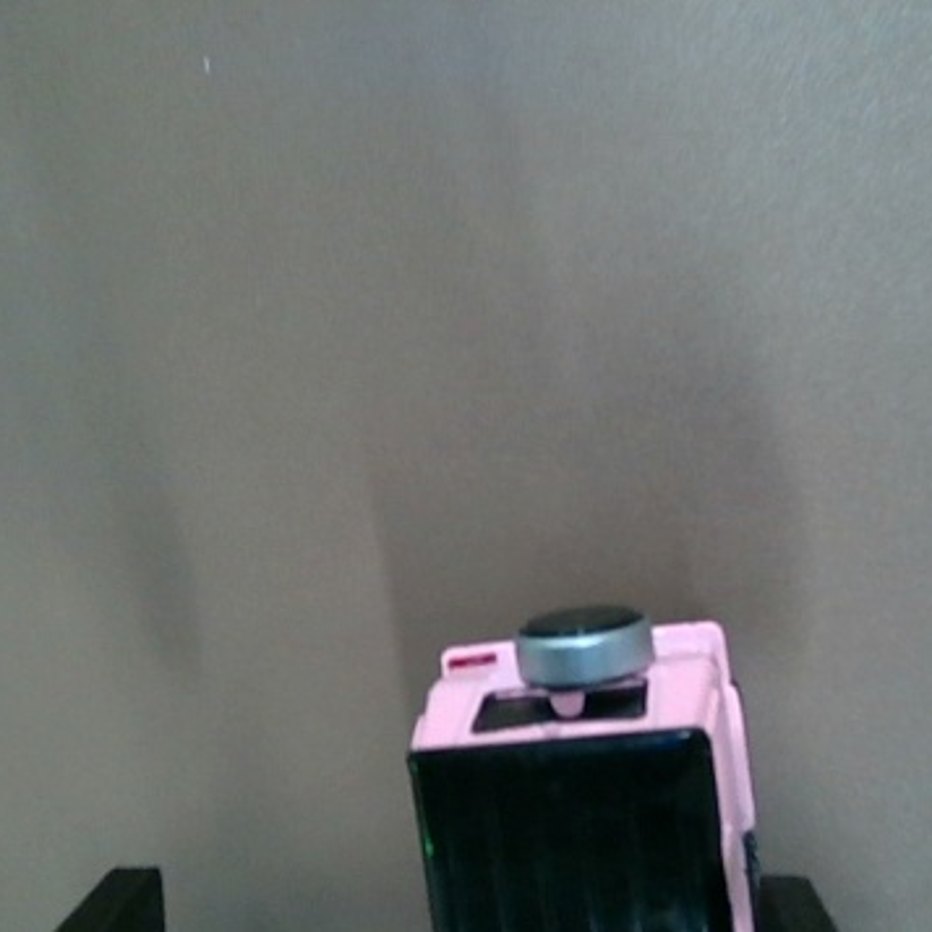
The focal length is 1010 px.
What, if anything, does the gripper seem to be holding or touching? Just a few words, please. Nothing that can be seen
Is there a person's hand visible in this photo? No, there is no hand in view.
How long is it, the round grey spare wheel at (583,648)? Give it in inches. 0.8 in
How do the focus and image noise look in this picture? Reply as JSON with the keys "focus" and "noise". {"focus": "somewhat soft", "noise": "visible grain"}
